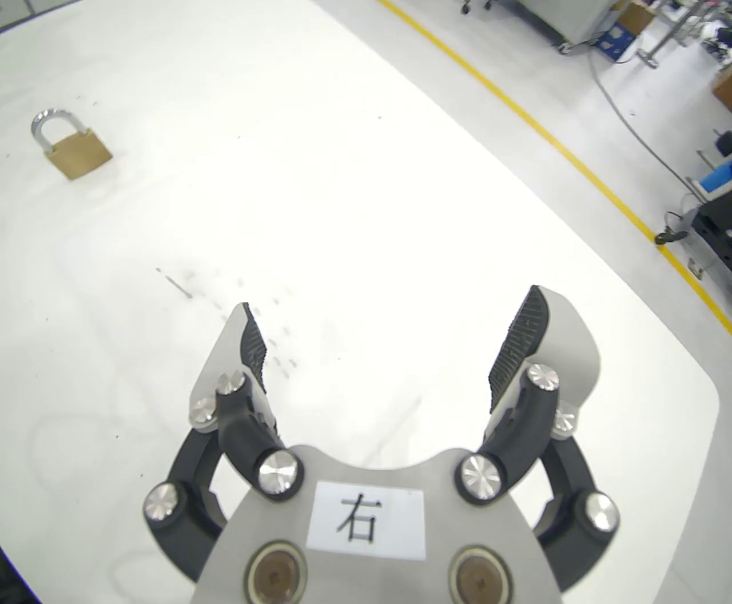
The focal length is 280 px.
pixel (551, 136) depth (from camera) - 1.68 m
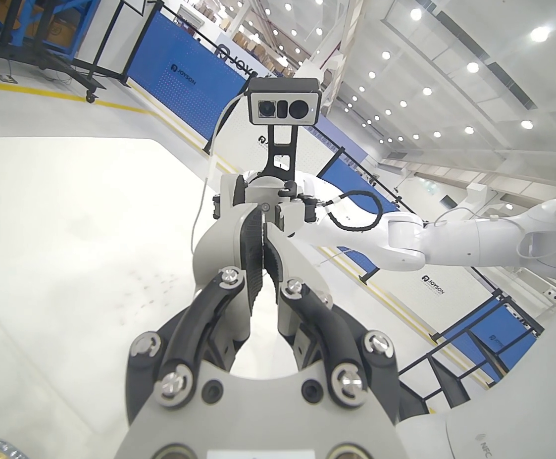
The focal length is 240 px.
pixel (525, 174) depth (from camera) - 4.25 m
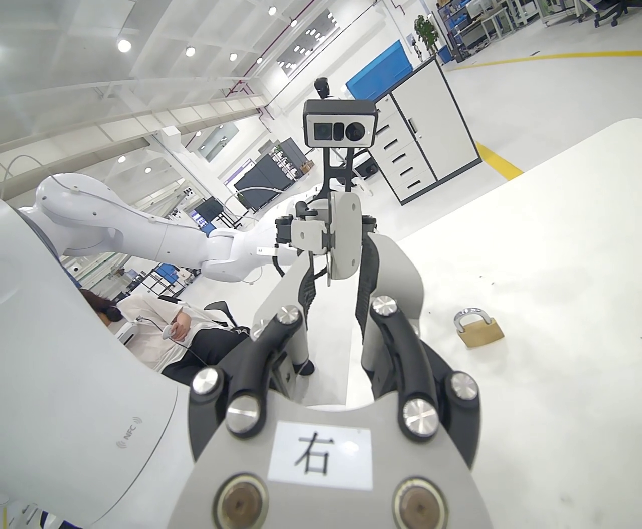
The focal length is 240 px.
the grey drawer cabinet at (426, 135) depth (from camera) - 2.02 m
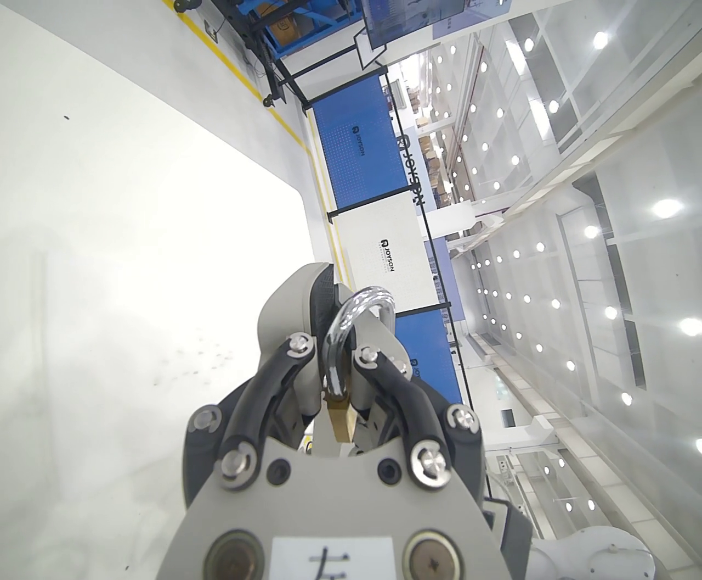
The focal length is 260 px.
pixel (282, 20) depth (from camera) - 2.21 m
